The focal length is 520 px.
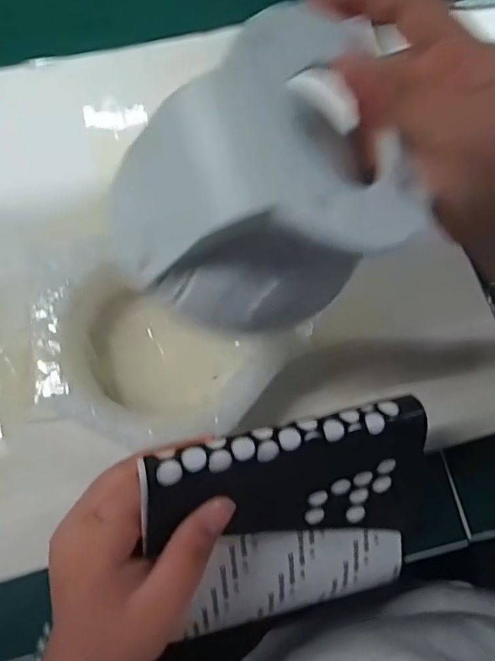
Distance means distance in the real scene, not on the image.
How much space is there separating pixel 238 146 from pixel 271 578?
225mm

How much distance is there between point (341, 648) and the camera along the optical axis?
32.4cm

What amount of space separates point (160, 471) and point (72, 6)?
95.9 centimetres

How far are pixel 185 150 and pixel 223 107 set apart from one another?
1.9 centimetres

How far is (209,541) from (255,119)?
0.176 meters

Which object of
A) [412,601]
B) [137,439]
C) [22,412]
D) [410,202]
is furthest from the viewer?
[412,601]

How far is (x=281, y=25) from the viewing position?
0.594 feet

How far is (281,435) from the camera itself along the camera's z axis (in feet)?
0.762

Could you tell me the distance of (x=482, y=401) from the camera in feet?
1.110

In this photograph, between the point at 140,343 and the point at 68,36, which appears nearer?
the point at 140,343

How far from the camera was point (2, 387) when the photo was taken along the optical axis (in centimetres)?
31.7

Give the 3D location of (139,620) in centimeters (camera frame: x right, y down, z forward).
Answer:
(-4.7, 12.6, 22.8)

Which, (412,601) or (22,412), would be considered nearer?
(22,412)

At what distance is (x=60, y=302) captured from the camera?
301mm

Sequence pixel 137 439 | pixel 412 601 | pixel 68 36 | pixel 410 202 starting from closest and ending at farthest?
pixel 410 202 → pixel 137 439 → pixel 412 601 → pixel 68 36

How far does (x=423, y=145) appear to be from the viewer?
0.659 ft

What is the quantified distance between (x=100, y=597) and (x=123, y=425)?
0.087 m

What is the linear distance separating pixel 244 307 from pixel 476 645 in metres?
0.223

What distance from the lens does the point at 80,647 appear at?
0.230m

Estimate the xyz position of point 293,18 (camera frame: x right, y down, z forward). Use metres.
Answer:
(0.016, -0.110, 0.185)

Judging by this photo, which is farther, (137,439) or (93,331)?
(93,331)

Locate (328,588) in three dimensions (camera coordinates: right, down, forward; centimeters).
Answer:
(4.6, 14.7, 29.8)

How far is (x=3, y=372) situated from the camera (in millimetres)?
319
